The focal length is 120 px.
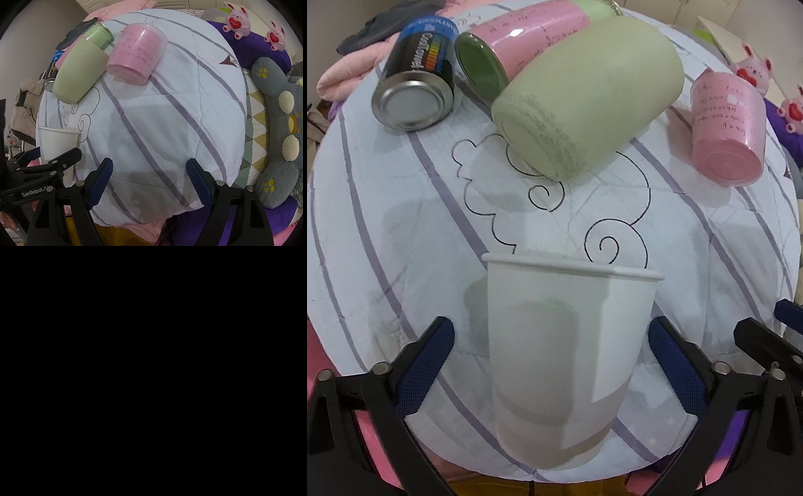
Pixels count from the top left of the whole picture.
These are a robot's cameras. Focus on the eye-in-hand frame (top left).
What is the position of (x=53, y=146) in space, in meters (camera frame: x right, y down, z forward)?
(-0.127, 0.023, 0.115)

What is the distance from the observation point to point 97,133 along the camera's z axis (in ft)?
0.504

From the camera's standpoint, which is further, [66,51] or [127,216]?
[66,51]

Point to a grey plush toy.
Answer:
[279, 121]

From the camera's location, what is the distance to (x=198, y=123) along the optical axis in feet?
0.384

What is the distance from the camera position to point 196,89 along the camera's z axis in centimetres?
12.5

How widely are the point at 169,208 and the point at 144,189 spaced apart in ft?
0.124

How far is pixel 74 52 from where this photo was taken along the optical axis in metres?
0.120

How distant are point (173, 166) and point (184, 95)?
0.265 feet

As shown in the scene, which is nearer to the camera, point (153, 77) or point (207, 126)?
point (207, 126)

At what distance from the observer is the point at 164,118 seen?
12.9cm

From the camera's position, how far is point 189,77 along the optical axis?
0.425ft

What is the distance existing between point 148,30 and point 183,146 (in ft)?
0.457

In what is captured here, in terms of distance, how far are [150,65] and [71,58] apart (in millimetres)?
125

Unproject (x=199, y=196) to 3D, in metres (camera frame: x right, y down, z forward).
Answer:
(0.041, 0.055, 0.079)

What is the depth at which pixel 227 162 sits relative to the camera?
10.7 cm

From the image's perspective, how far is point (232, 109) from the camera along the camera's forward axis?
0.110 meters
